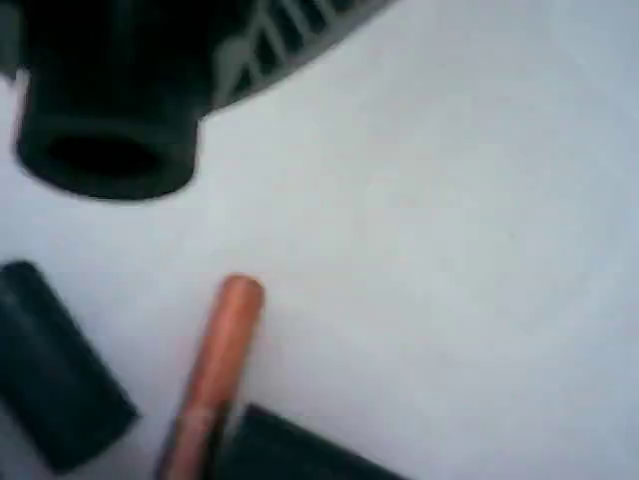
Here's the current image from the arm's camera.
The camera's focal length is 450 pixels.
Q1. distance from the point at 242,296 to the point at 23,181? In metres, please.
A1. 0.120 metres.

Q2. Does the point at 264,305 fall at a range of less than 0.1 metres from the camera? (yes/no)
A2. No.

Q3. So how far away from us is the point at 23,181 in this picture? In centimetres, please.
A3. 22.1 centimetres.

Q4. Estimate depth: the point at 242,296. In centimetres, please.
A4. 23.0 centimetres.

